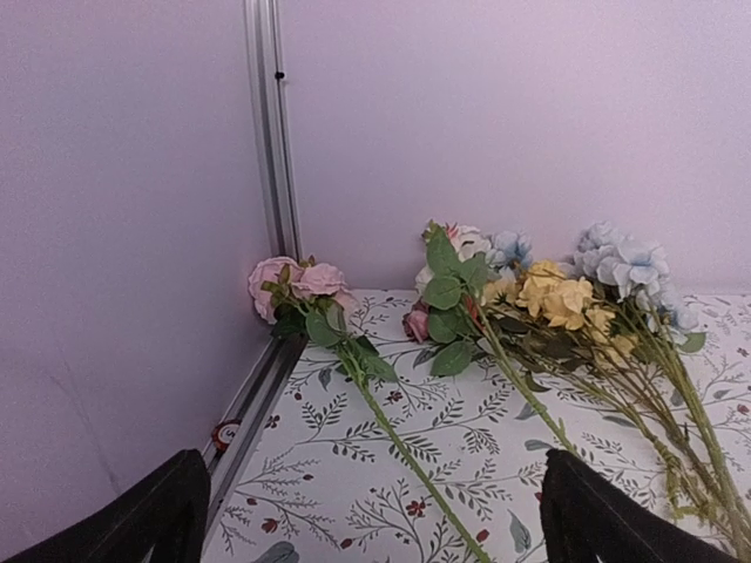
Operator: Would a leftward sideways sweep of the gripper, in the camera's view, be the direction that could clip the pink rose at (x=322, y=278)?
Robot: Yes
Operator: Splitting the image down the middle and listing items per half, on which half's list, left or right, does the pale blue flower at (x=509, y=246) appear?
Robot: Right
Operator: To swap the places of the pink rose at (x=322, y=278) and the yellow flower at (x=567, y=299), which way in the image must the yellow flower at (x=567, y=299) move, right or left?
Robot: Left
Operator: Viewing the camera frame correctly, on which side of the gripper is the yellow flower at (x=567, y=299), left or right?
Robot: Right
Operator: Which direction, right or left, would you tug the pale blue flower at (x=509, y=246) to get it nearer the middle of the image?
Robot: Left
